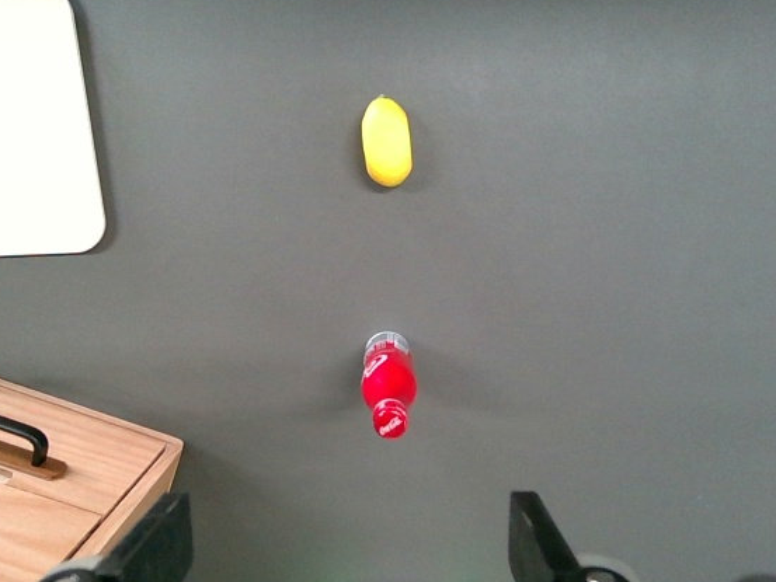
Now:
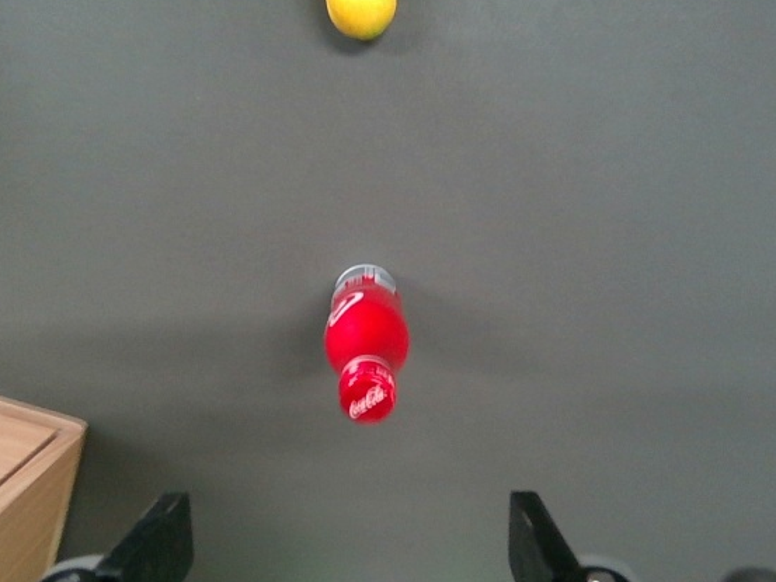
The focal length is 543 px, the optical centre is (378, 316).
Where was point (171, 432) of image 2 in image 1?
[245, 448]
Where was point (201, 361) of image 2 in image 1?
[269, 397]
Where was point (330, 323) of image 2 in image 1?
[365, 375]
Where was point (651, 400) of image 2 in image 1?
[598, 433]
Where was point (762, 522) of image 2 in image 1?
[689, 531]
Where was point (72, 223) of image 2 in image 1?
[187, 300]
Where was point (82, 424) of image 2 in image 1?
[180, 441]
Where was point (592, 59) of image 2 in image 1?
[547, 195]
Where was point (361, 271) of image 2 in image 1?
[384, 336]
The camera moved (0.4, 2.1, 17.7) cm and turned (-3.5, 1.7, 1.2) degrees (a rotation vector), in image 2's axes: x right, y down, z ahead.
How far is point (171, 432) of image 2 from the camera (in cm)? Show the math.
Same point in image 1: (245, 448)
Lens distortion: small
Without the rotation = (245, 448) rotated by (3.5, -1.7, -1.2) degrees = (232, 417)
Shift in x = 232 − 171 = 61 px
Pixels from centre = 232 − 378 = -146 px
Depth = (focal length × move right − pixels from centre × move ahead) / shift = (543 × 0.4 − (-146) × 17.7) / 61 = (217.2 − (-2584.2)) / 61 = 2801.4 / 61 = 45.9 cm
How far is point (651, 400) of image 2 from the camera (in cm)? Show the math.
Same point in image 1: (598, 433)
Lens distortion: small
Without the rotation = (598, 433) rotated by (3.5, -1.7, -1.2) degrees = (579, 393)
Shift in x = 579 − 651 = -72 px
Pixels from centre = 579 − 378 = 201 px
Depth = (focal length × move right − pixels from centre × move ahead) / shift = (543 × 0.4 − 201 × 17.7) / (-72) = (217.2 − 3557.7) / (-72) = -3340.5 / (-72) = 46.4 cm
